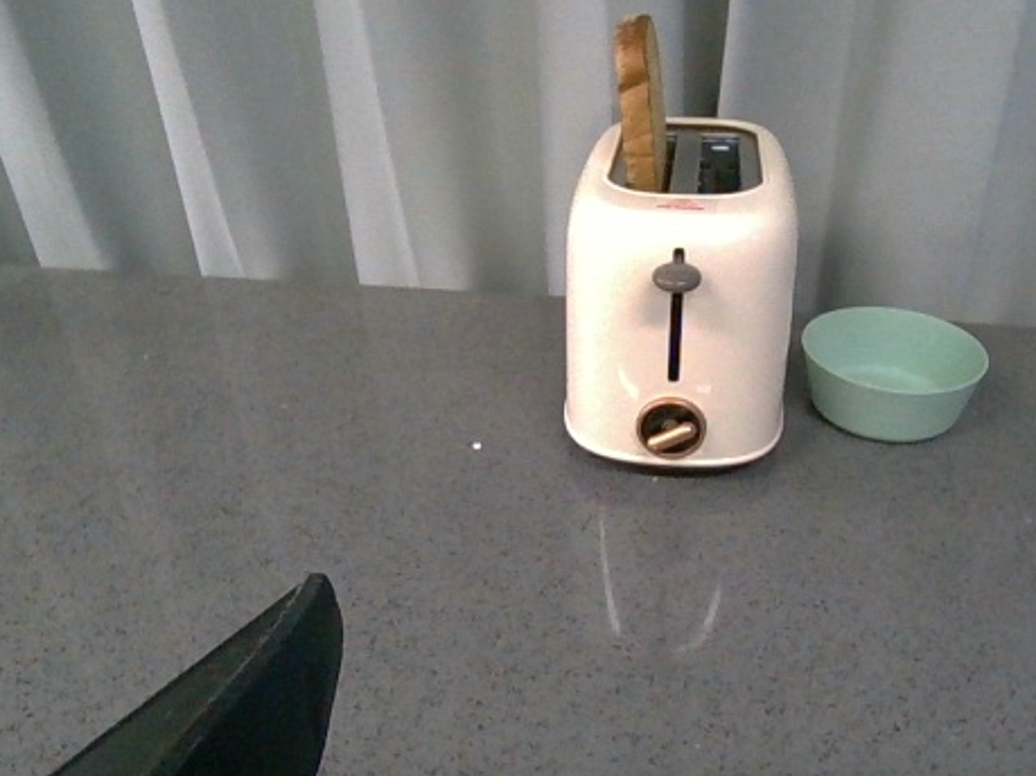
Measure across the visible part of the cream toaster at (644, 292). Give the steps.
Physical size ≈ 12.1 cm
Edge pixels: (566, 291), (790, 294)
Size in the image = √((790 − 566)² + (294 − 291)²) = 224 px
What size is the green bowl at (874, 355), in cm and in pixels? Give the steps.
Physical size ≈ 11.1 cm
Edge pixels: (809, 374), (982, 374)
Size in the image = 982 − 809 = 173 px
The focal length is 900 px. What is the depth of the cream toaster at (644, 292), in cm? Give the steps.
Distance from the camera = focal length × physical size ÷ size in the image = 900 × 12.1 ÷ 224 = 48.6 cm
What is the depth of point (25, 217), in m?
0.801
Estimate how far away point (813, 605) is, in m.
0.449
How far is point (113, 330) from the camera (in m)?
0.730
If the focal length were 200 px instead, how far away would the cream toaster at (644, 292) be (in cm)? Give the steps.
Distance from the camera = focal length × physical size ÷ size in the image = 200 × 12.1 ÷ 224 = 10.8 cm
